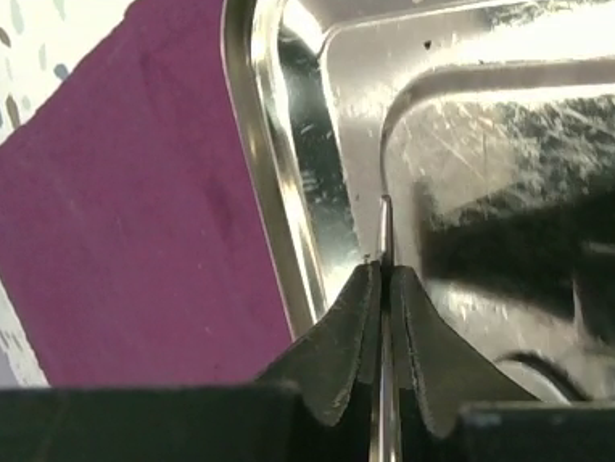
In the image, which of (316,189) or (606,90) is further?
(316,189)

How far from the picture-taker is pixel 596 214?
112 mm

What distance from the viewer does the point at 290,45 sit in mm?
156

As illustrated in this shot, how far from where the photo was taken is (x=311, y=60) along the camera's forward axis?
153 millimetres

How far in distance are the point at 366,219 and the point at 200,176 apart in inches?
3.08

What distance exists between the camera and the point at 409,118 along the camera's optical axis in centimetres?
13.7

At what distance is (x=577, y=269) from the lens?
0.392 ft

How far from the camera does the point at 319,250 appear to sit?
17.7 centimetres

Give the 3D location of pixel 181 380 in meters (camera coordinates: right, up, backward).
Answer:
(-0.056, -0.067, -0.298)

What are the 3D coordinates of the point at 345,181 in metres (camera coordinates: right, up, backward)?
(0.010, 0.013, -0.160)

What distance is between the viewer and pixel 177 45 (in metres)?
0.20

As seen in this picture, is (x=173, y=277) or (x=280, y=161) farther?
(x=173, y=277)

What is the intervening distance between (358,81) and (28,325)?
378mm

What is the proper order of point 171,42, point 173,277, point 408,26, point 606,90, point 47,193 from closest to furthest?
point 606,90
point 408,26
point 171,42
point 173,277
point 47,193

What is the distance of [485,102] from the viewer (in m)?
0.12

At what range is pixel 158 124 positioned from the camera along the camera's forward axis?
223 millimetres

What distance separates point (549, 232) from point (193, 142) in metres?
0.13

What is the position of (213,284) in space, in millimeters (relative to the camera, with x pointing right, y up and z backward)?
(-34, -19, -240)

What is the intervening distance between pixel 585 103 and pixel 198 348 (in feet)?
0.66

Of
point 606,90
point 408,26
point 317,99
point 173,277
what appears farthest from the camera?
point 173,277

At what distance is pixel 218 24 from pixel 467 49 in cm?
8.6

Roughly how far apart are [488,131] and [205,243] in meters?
0.13

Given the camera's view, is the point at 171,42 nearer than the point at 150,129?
Yes
